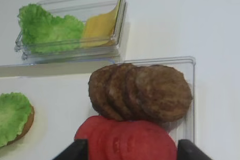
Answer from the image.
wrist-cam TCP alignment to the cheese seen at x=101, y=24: Left: 5.8 cm; up: 3.3 cm.
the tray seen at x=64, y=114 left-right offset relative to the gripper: Left: 11.6 cm.
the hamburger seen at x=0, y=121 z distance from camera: 43.6 cm.
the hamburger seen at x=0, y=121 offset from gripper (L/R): Left: 22.2 cm.
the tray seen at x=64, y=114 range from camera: 43.8 cm.
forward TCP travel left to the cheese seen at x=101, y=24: 41.4 cm.
